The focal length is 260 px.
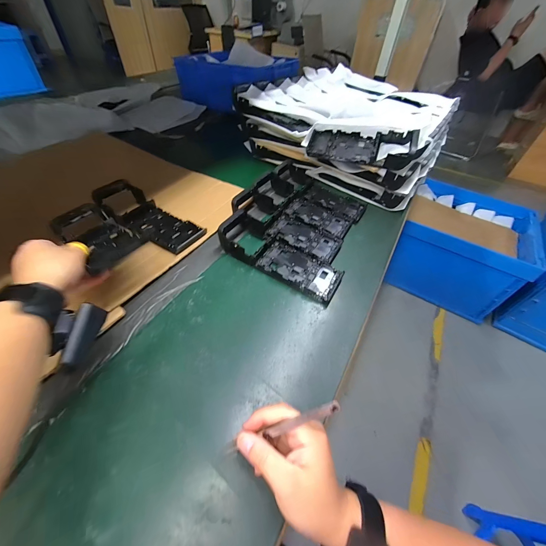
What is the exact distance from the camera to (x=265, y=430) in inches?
9.09

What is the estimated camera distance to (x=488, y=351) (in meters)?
1.326

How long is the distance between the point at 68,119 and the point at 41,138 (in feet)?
0.298

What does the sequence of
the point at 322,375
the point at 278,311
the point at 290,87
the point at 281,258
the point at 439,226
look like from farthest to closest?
the point at 439,226
the point at 290,87
the point at 281,258
the point at 278,311
the point at 322,375

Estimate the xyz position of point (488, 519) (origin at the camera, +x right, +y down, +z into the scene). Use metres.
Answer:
(0.611, 0.698, 0.724)

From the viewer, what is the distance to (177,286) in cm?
39.5

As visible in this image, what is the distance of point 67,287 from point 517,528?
44.36 inches

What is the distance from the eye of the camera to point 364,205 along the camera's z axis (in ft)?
1.935

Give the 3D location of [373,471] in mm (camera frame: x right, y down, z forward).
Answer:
(341, 671, 864)

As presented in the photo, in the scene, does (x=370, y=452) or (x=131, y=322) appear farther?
(x=370, y=452)

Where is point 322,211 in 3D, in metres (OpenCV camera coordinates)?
(0.106, -0.133, 0.552)

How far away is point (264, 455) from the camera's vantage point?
0.709 feet

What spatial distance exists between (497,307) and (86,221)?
1.667 m

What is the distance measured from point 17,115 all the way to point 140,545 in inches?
37.09

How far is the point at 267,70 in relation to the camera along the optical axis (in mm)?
877

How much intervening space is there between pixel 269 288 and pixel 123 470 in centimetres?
27.0

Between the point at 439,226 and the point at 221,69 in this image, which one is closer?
the point at 221,69

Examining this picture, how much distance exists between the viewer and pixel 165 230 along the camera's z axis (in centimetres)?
46.5

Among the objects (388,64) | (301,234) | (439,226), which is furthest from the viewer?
(439,226)

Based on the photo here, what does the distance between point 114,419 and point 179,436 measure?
0.073 meters

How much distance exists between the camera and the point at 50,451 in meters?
0.254

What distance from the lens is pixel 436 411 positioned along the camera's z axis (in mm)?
1030

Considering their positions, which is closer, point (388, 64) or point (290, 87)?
point (290, 87)
